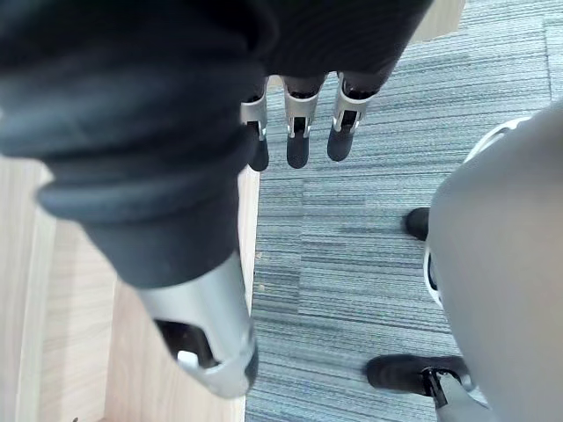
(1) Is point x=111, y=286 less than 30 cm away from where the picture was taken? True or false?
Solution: false
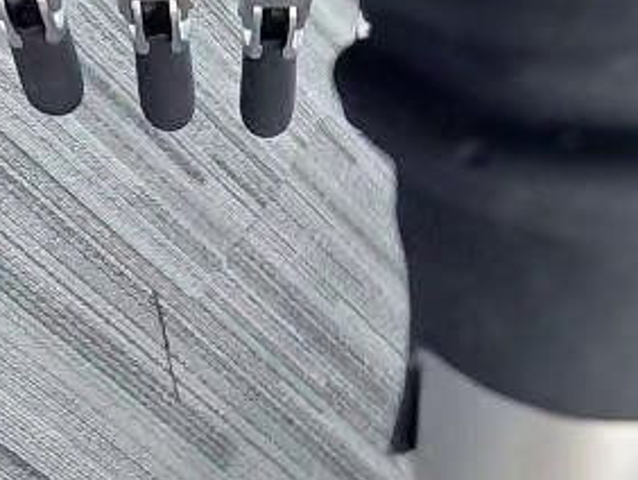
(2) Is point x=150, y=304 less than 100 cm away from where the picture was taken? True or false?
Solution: true
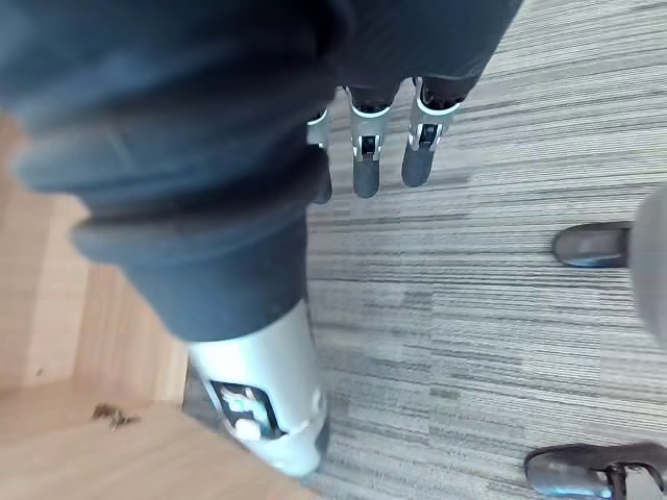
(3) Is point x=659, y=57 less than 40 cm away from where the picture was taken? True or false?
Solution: false
